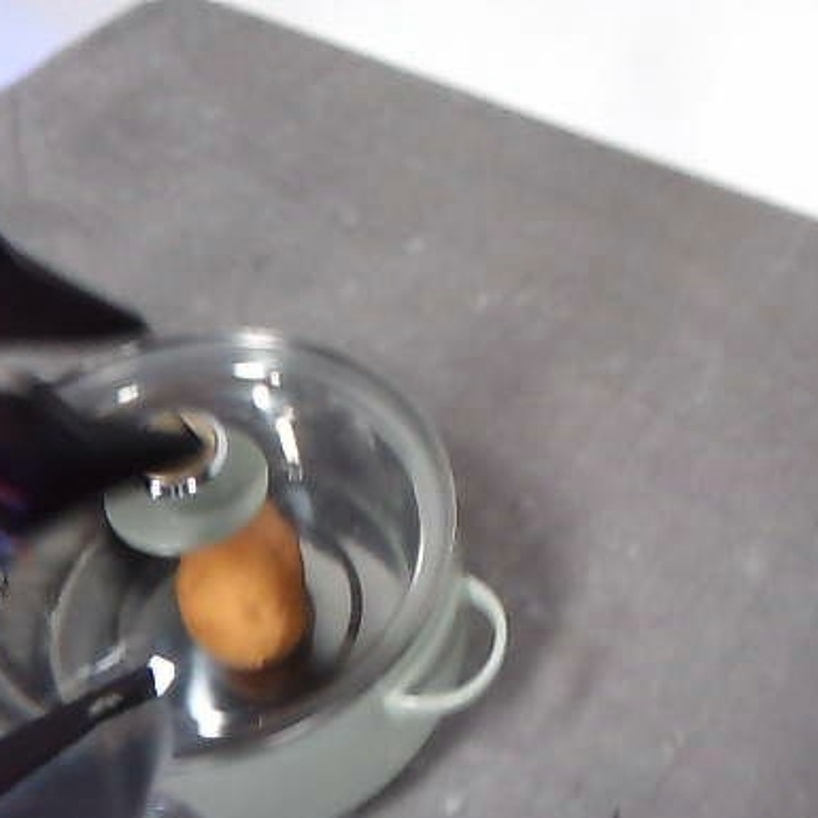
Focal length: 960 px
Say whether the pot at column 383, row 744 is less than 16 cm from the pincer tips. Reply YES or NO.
NO

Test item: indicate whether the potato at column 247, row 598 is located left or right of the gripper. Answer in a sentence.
The lateral correction needed for the potato at column 247, row 598 is to the left.

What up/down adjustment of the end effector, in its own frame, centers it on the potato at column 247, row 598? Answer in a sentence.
For the arm to point straight at the potato at column 247, row 598, its up/down shift in the gripper's frame is 13.8 cm down.

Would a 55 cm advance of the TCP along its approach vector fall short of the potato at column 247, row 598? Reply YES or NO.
NO

